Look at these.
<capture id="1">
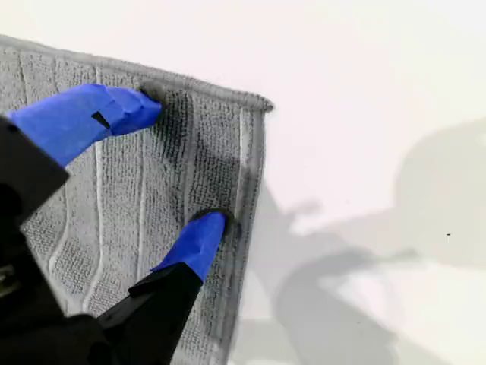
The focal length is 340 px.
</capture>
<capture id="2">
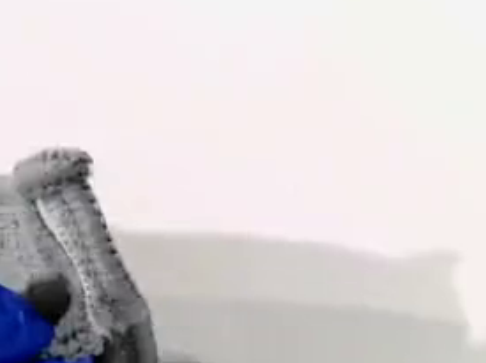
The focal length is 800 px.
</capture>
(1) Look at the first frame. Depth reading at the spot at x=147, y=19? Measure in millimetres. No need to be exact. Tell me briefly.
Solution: Somewhere near 150 mm.
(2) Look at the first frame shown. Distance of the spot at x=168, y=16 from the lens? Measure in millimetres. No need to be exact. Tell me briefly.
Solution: 145 mm, roughly.
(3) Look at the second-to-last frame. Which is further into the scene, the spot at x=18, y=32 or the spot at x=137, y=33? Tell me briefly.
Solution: The spot at x=18, y=32, I'd say.
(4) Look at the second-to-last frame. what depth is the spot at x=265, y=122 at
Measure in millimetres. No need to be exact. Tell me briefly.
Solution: It's roughly 136 mm from the lens.
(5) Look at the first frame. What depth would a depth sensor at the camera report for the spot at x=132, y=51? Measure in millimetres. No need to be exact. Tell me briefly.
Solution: Depth: 157 mm.
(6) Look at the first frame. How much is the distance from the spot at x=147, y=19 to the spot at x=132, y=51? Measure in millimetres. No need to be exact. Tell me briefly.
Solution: approx 16 mm
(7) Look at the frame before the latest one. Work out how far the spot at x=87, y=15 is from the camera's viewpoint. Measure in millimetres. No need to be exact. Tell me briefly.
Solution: Looks like 166 mm.
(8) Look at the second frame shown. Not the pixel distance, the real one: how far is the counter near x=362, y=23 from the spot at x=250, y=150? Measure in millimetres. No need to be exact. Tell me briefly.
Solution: Close to 44 mm.
